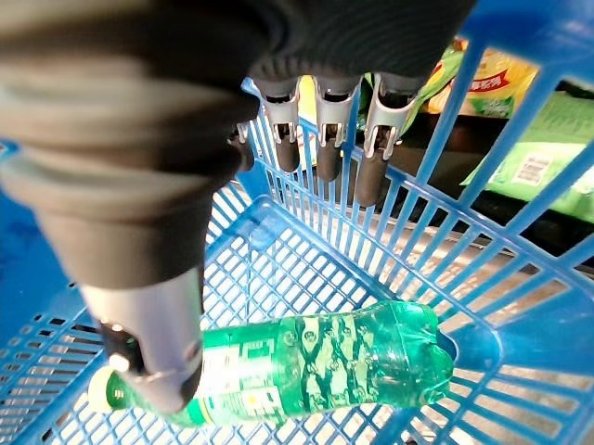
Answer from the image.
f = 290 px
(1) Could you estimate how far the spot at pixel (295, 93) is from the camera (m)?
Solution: 0.140 metres
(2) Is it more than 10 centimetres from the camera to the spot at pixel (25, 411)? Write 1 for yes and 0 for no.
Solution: 1
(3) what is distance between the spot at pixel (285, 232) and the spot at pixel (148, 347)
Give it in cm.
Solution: 26.1 centimetres
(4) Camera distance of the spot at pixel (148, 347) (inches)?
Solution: 2.9 inches
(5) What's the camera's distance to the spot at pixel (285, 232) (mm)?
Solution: 330 millimetres
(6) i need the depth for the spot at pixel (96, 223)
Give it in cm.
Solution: 5.8 centimetres
